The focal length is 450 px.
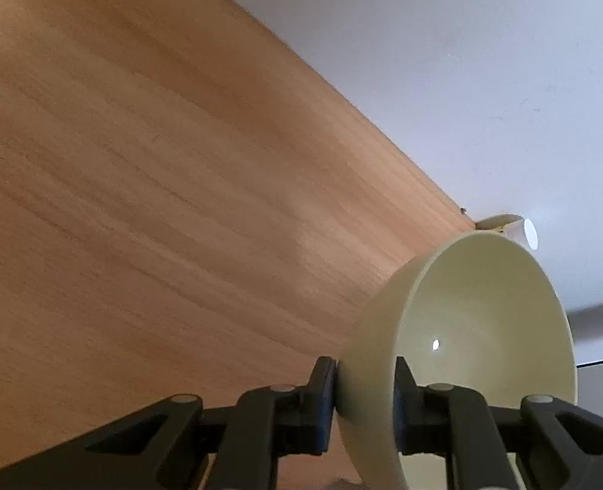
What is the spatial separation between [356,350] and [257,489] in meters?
0.065

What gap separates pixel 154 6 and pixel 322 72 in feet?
0.544

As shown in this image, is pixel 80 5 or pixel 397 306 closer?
pixel 397 306

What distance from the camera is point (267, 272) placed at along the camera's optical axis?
30.1 centimetres

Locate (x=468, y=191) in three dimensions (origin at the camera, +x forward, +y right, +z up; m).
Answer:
(0.486, 0.186, 0.061)

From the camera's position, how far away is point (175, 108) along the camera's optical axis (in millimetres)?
279

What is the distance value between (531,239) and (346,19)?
0.324 meters

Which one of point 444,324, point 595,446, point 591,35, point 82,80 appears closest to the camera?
point 595,446

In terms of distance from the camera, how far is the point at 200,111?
29.3 centimetres

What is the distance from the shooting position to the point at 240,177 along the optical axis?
305 mm

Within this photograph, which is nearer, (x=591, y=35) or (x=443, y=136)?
(x=591, y=35)

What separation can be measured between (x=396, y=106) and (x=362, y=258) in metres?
0.149

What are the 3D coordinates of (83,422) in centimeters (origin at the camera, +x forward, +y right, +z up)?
(19.5, -11.1, -8.6)

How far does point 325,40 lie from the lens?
0.358m

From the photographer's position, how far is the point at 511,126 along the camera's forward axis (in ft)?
1.277

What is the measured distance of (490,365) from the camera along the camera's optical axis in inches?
6.88

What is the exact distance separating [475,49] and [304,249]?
21.3 cm

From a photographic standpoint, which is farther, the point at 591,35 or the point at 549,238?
the point at 549,238

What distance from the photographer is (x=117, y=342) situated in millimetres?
221

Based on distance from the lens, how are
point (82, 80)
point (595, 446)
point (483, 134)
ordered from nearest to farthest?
point (595, 446), point (82, 80), point (483, 134)

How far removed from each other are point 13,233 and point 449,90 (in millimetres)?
353

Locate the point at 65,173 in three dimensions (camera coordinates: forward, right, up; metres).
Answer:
(0.221, -0.129, 0.038)

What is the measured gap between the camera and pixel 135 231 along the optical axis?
0.798ft
